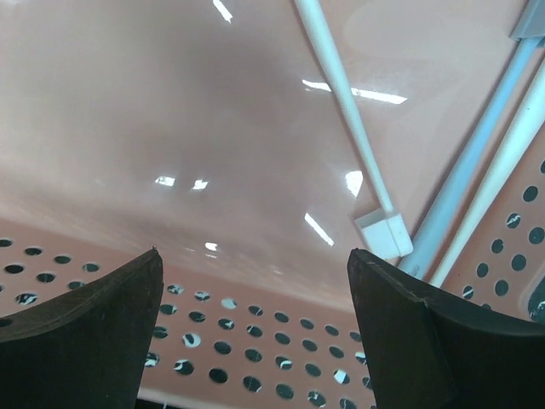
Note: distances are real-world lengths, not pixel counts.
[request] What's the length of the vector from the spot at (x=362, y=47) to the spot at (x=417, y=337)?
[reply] About 13.2 cm apart.
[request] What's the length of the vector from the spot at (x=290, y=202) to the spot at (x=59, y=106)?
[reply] About 12.4 cm apart.
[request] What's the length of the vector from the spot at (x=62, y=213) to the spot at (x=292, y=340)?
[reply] About 14.2 cm apart.
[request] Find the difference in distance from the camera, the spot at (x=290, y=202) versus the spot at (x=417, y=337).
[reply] Approximately 11.1 cm.
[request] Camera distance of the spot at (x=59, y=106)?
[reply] Estimated at 17.6 cm.
